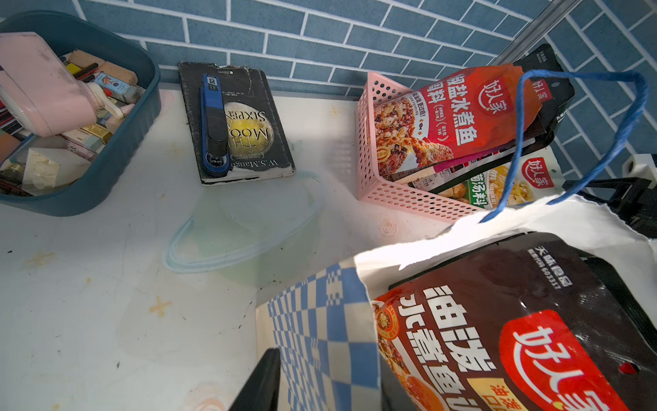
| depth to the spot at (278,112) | 45.5 centimeters |
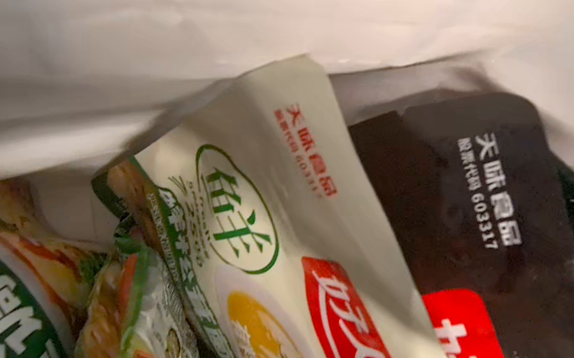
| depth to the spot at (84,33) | 8.7 centimeters |
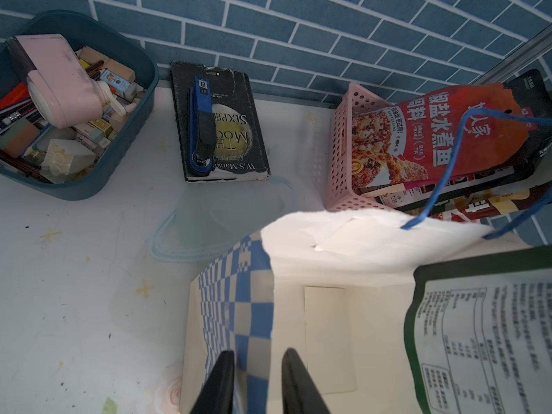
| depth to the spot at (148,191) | 34.2 centimeters |
